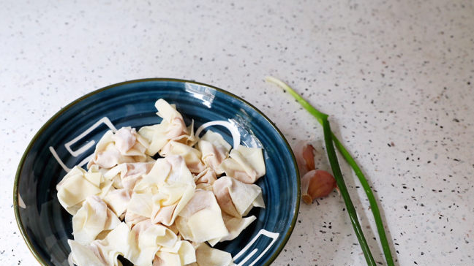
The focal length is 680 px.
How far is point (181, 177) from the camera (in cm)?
51.2
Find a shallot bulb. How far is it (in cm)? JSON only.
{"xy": [304, 157], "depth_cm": 55.8}
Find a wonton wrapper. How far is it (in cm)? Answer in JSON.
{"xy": [164, 190], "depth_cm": 49.5}
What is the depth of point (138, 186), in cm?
51.2
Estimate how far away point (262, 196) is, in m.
0.521
